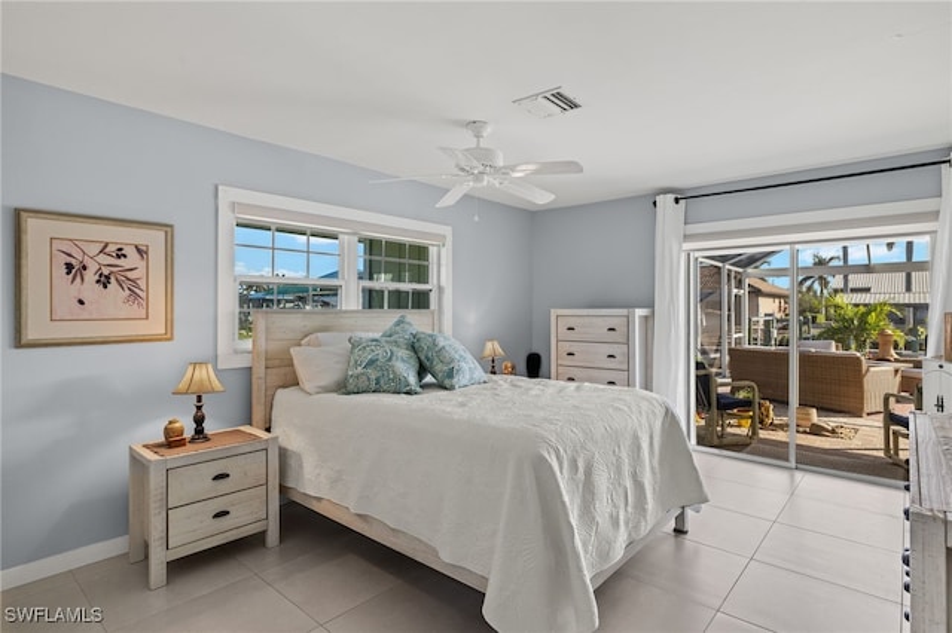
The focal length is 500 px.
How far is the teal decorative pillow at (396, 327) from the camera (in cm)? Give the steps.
Endpoints: (383, 337), (405, 315)
Actual size ~ 23.2 cm
Size in the image = sqrt((405 - 383)**2 + (337 - 315)**2) = 31 px
Depth = focal length * actual size / size in the image = 500 * 23.2 / 31 = 374.2 cm
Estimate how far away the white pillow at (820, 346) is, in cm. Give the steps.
Endpoints: (798, 346), (837, 346)
Actual size ~ 33.8 cm
Size in the image = 837 - 798 = 39 px
Depth = focal length * actual size / size in the image = 500 * 33.8 / 39 = 433.3 cm
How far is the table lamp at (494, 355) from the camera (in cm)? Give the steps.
Endpoints: (484, 345), (497, 371)
Actual size ~ 29.0 cm
Size in the image = sqrt((497 - 484)**2 + (371 - 345)**2) = 29 px
Depth = focal length * actual size / size in the image = 500 * 29.0 / 29 = 500.0 cm
